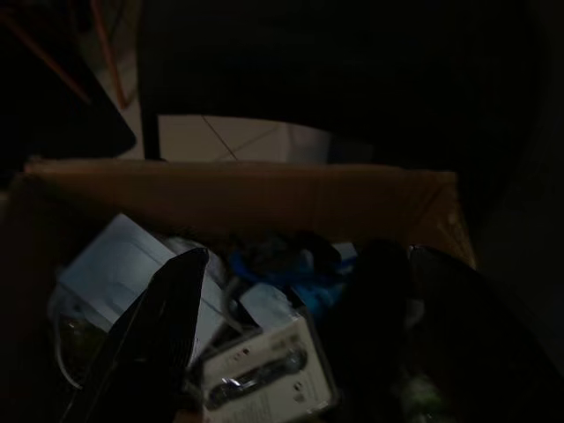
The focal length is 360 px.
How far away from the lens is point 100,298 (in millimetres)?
375

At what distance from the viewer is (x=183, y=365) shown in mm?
85

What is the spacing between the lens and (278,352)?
0.333m

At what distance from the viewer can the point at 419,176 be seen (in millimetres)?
348

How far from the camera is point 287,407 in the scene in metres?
0.305

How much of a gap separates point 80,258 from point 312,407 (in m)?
0.280

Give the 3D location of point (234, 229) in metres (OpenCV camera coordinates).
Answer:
(-0.057, 0.028, 0.432)

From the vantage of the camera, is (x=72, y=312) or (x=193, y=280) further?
(x=72, y=312)

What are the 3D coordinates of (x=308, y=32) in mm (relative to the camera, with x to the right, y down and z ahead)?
(26, -169, 347)

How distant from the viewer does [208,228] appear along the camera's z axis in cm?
43.3

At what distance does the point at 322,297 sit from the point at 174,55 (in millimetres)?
305

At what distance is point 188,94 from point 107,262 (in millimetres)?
204

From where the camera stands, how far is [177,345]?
8.1cm

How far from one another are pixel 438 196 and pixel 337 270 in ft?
0.467

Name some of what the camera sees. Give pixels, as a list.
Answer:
- cardboard box (237, 189)

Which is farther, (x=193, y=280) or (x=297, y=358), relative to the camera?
(x=297, y=358)

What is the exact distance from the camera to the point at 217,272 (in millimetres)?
405
